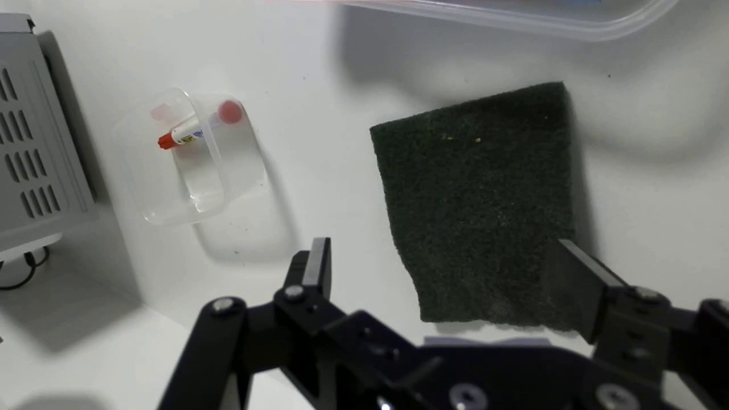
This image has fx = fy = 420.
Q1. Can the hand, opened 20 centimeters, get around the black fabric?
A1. yes

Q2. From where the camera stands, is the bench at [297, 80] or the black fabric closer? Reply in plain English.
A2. The closer one is the black fabric.

